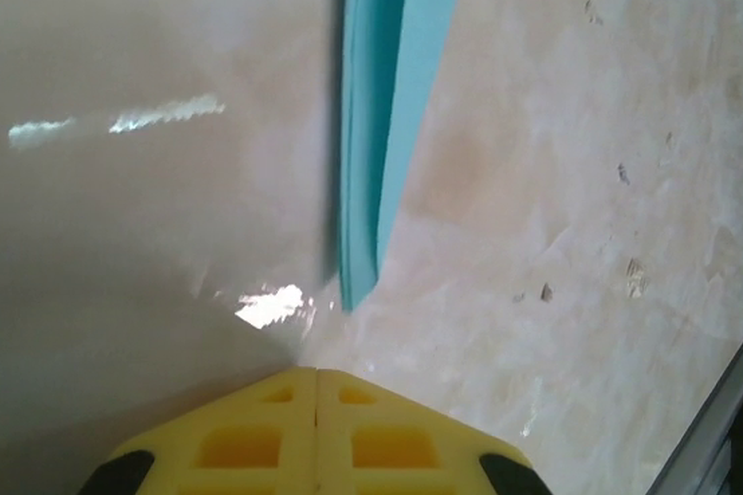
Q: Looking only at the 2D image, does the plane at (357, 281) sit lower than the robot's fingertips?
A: no
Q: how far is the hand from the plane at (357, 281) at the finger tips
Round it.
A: 2 cm
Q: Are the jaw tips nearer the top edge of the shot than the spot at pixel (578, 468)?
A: yes
